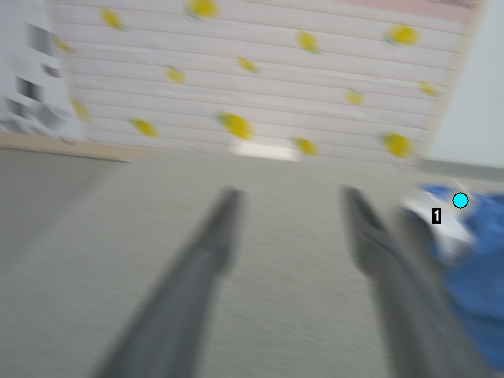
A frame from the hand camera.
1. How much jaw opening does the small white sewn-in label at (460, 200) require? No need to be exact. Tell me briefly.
About 0.02 m.
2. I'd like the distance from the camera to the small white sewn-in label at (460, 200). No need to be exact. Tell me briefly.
It's about 0.23 m away.
